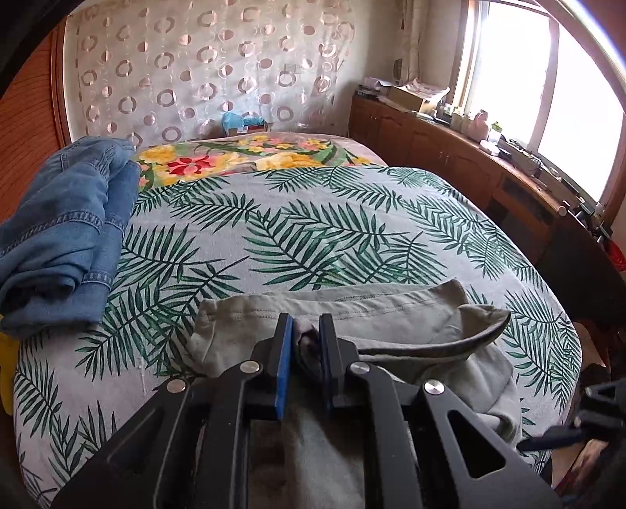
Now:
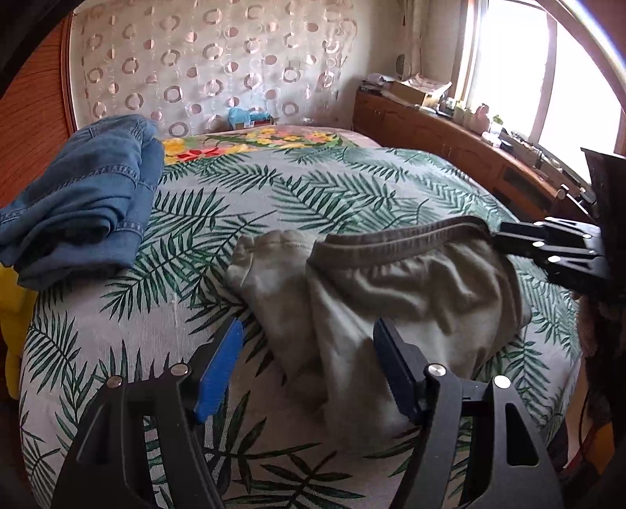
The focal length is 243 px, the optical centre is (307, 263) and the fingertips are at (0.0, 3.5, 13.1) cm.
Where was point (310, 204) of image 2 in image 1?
[286, 248]
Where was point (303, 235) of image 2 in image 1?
[270, 301]
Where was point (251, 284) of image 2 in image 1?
[213, 362]
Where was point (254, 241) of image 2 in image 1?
[217, 306]
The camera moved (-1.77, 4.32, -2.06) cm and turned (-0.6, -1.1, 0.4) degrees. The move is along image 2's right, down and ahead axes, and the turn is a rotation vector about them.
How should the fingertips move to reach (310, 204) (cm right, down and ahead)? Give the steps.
Match in image 1: (286, 248)
Lens distortion: small
With the camera's turn undone = (286, 248) rotated by (0.6, 1.1, -0.4) degrees = (291, 246)
Disparity in y = 246 - 204 = 42 px
Pixels from centre = 246 - 263 = -17 px
Depth = (focal length · move down - pixels from centre · move ahead) / disparity = (243 · 4.32 - (-17) · (-2.06)) / 42 = (1049.76 - 35.02) / 42 = 1014.74 / 42 = 24.2 cm
Right of the camera = (x - centre x) · depth / focal length = (310 - 307) · 24.2 / 243 = 0.3 cm
Down from the camera = (y - centre y) · depth / focal length = (204 - 263) · 24.2 / 243 = -5.9 cm
Offset = (right, down, depth) - fingertips = (0.3, -5.9, 24.2) - (0.0, 3.5, 13.1) = (0.3, -9.4, 11.1) cm
Between the fingers? no
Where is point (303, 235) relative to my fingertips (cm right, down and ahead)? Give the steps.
Match in image 1: (270, 301)
Lens distortion: small
With the camera's turn undone = (270, 301) rotated by (0.6, 1.1, -0.4) degrees = (275, 299)
Disparity in y = 299 - 235 = 64 px
Pixels from centre = 299 - 263 = 36 px
Depth = (focal length · move down - pixels from centre · move ahead) / disparity = (243 · 4.32 - 36 · (-2.06)) / 64 = (1049.76 - (-74.16)) / 64 = 1123.92 / 64 = 17.6 cm
Right of the camera = (x - centre x) · depth / focal length = (303 - 307) · 17.6 / 243 = -0.3 cm
Down from the camera = (y - centre y) · depth / focal length = (235 - 263) · 17.6 / 243 = -2.0 cm
Offset = (right, down, depth) - fingertips = (-0.3, -2.0, 17.6) - (0.0, 3.5, 13.1) = (-0.3, -5.5, 4.5) cm
Between the fingers? no
